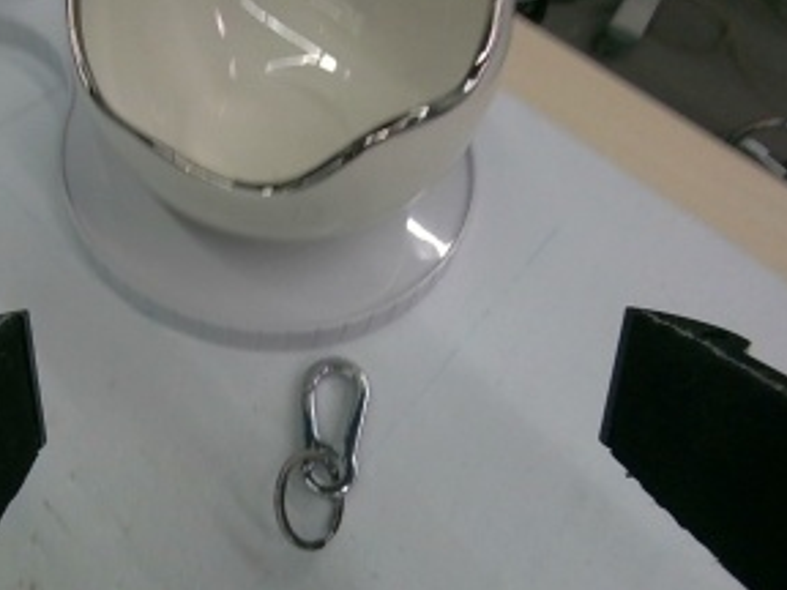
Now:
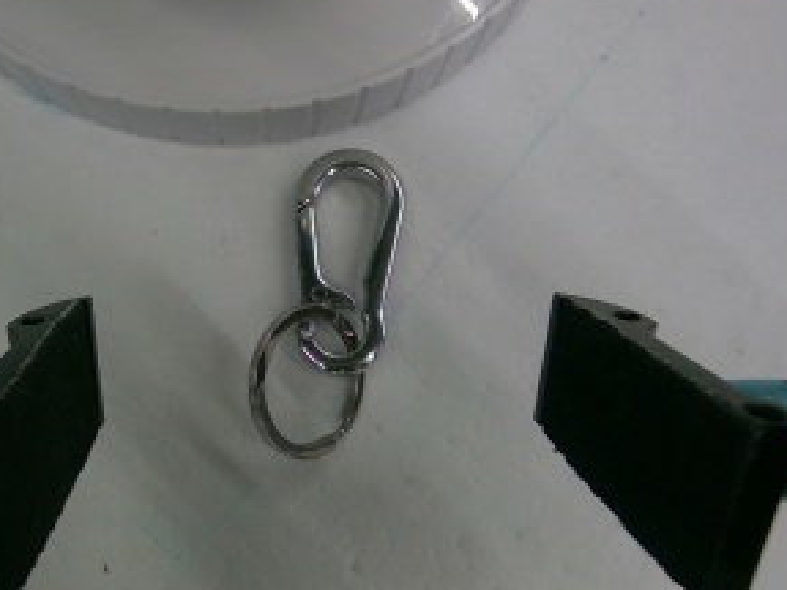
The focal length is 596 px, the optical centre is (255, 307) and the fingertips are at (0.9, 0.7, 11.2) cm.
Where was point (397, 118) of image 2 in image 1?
[366, 340]
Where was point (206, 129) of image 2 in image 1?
[250, 341]
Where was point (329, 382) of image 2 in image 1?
[321, 503]
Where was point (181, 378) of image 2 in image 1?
[223, 497]
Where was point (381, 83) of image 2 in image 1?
[354, 321]
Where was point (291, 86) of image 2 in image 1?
[302, 319]
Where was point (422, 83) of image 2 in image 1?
[379, 322]
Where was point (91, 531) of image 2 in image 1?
out of view
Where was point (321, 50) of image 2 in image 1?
[320, 301]
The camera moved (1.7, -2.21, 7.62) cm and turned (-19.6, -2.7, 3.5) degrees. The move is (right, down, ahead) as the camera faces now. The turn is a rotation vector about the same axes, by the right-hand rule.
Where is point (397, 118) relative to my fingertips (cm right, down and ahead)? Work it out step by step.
In image 1: (366, 340)
Lens distortion: small
Without the rotation = (366, 340) rotated by (19.6, 2.7, -3.5) degrees = (396, 122)
Shift in y = 122 − 118 = 4 px, too small to triangulate
Estimated depth ≈ 13.8 cm
Right of the camera = (x − centre x) × depth ÷ focal length = (397 − 255) × 13.8 ÷ 596 = 3.3 cm
Down from the camera = (y − centre y) × depth ÷ focal length = (118 − 307) × 13.8 ÷ 596 = -4.4 cm
Offset = (right, down, depth) − fingertips = (3.3, -4.4, 13.8) − (0.9, 0.7, 11.2) = (2.4, -5.1, 2.6) cm
If I closed now, would that point be between the fingertips? no
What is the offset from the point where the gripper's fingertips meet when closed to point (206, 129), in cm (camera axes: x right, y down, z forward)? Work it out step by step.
In image 1: (250, 341)
Lens distortion: small
Without the rotation = (250, 341) rotated by (19.6, 2.7, -3.5) degrees = (274, 132)
Shift in x = 274 − 206 = 68 px
Pixels from centre = 274 − 255 = 19 px
Depth = (focal length × move right − pixels from centre × move ahead) ÷ shift = (596 × 1.7 − 19 × 7.62) ÷ 68 = (1013.2 − 144.78) ÷ 68 = 868.42 ÷ 68 = 12.8 cm
Right of the camera = (x − centre x) × depth ÷ focal length = (206 − 255) × 12.8 ÷ 596 = -1.1 cm
Down from the camera = (y − centre y) × depth ÷ focal length = (129 − 307) × 12.8 ÷ 596 = -3.8 cm
Offset = (right, down, depth) − fingertips = (-1.1, -3.8, 12.8) − (0.9, 0.7, 11.2) = (-2.0, -4.5, 1.6) cm
If I closed now, would that point be between the fingertips? no
